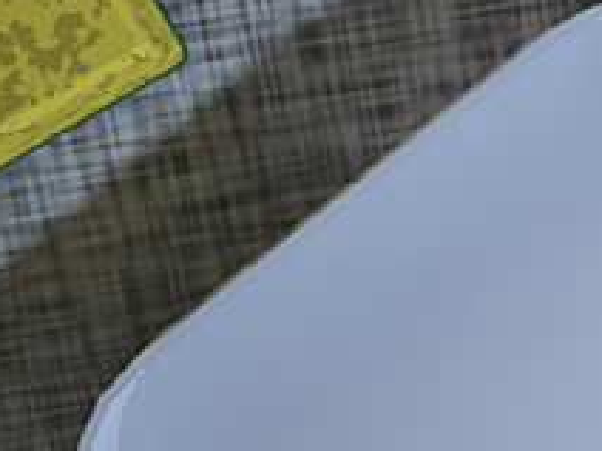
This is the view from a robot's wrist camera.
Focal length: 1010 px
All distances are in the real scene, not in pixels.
The spot at pixel (538, 285) and the spot at pixel (217, 41) sit about 3.6 inches from each other.
Between the spot at pixel (239, 18) and the spot at pixel (211, 143), the distance is 1.1 inches.
The camera depth at the spot at pixel (239, 18) is 9.0 inches.
Measured from the camera, the spot at pixel (217, 41) is 9.0 inches away.
From where the picture was taken, the spot at pixel (538, 285) is about 8.9 inches away.
